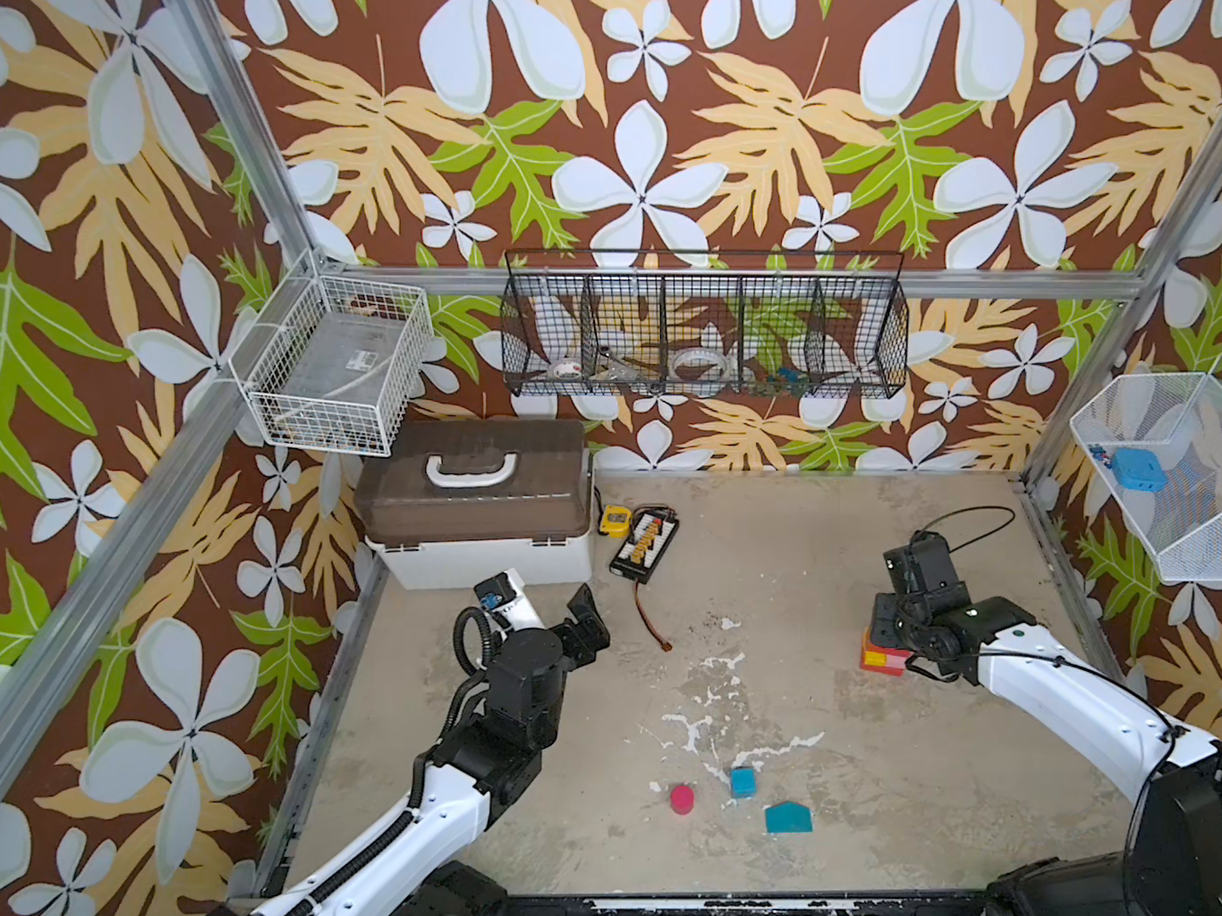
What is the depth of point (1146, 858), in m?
0.457
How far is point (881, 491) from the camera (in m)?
1.209
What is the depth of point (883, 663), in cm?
96.0
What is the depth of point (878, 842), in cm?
83.1
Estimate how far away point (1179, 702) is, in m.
0.902
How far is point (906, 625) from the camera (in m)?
0.735
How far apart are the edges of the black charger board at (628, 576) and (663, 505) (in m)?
0.150
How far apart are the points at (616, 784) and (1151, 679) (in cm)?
79.3
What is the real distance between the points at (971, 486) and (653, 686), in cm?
71.8
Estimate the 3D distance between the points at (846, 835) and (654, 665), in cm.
34.9
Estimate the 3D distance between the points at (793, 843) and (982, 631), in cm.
39.7
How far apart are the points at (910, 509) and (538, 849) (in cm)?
82.3
